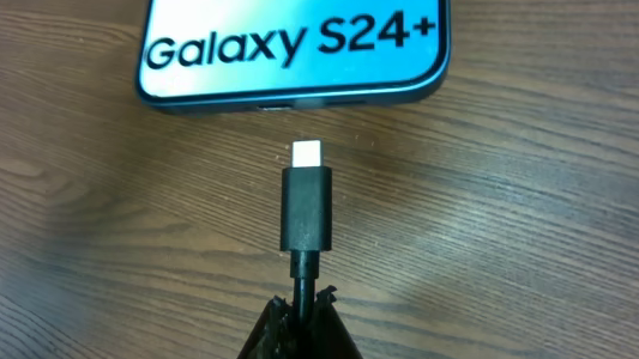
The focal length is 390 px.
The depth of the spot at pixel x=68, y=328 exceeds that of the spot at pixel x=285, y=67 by 240 millimeters.
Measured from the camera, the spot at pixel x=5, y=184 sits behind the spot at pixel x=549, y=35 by 131 millimeters.
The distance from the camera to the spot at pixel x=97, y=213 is 341 millimeters.
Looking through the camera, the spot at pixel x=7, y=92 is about 418 millimeters away.
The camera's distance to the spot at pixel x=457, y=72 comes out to 270 millimeters.
